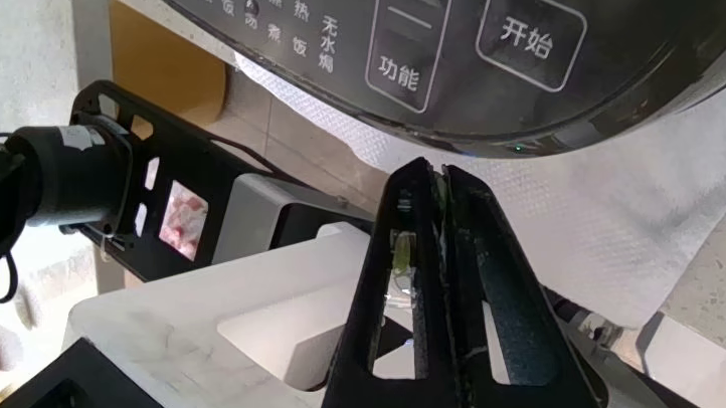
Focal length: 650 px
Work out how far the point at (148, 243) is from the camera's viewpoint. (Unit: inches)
24.2
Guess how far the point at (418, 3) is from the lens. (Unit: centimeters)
15.1
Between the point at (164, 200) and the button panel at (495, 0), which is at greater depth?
point at (164, 200)
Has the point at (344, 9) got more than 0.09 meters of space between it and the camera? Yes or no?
Yes.
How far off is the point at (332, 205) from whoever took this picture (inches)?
20.2
